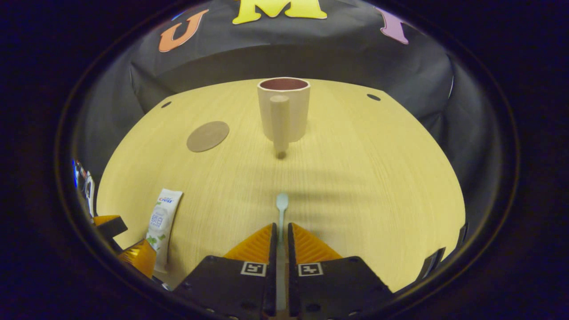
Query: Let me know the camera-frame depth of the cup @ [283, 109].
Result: Its depth is about 5.3 inches.
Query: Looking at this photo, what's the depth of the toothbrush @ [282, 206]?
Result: It's 6.1 inches away.
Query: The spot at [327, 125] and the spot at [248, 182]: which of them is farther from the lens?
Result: The spot at [327, 125] is deeper.
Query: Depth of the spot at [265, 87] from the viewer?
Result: The depth is 7.6 inches.
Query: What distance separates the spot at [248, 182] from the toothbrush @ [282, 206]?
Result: Approximately 2.3 inches.
